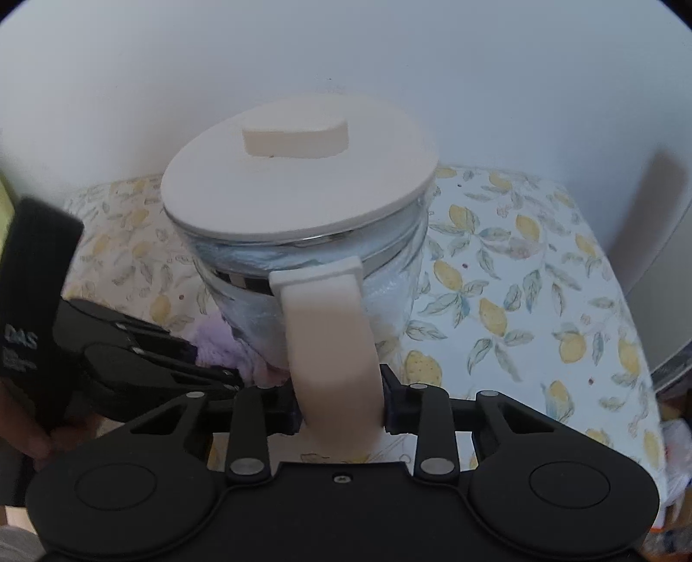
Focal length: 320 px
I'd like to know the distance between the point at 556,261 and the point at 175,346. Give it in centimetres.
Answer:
39.1
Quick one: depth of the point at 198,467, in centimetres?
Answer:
5.2
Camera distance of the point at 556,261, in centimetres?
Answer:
31.3
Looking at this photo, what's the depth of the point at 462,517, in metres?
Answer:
0.042
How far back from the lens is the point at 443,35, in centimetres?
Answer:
28.8
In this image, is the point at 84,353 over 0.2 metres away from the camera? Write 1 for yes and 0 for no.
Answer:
0
